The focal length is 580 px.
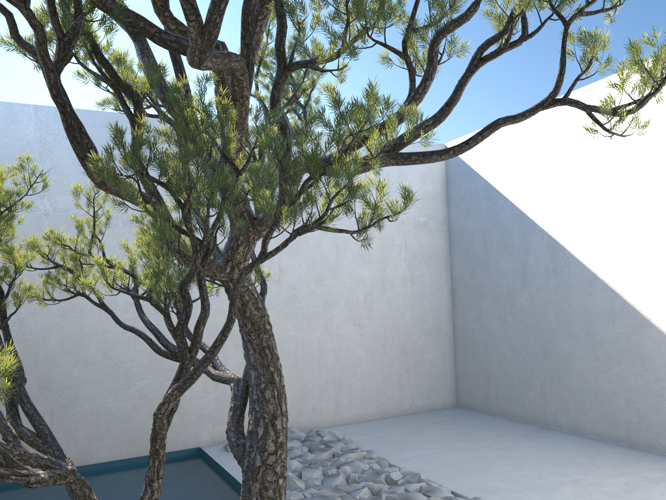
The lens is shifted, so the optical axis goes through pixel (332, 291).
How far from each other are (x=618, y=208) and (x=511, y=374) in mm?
1786

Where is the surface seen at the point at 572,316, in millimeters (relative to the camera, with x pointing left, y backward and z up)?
(-1944, -4666, -197)

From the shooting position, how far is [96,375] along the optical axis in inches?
176

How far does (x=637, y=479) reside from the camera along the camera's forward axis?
11.6ft

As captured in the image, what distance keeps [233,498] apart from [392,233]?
10.0ft

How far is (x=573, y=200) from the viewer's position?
4614 mm

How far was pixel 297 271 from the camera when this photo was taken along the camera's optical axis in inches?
207

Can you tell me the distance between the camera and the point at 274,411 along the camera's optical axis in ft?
6.54

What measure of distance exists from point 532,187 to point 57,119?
3.91 metres

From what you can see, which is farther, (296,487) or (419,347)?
(419,347)

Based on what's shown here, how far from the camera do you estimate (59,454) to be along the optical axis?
1827 mm

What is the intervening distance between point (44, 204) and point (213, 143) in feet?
11.4

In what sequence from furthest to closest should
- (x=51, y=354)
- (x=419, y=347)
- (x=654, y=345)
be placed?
(x=419, y=347) > (x=51, y=354) > (x=654, y=345)

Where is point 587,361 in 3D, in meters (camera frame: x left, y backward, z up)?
(-2.02, -4.56, -0.55)

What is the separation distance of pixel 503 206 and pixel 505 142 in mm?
572

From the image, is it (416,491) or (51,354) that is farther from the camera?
(51,354)

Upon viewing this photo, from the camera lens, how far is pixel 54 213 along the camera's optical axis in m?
4.37

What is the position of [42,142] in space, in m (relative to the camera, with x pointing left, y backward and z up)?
(2.20, -4.35, 1.13)

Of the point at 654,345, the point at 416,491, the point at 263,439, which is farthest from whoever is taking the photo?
the point at 654,345

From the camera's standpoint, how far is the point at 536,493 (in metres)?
3.37

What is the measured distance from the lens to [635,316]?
13.7ft

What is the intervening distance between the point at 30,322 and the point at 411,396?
3.48 m

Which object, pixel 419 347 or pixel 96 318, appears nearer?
pixel 96 318
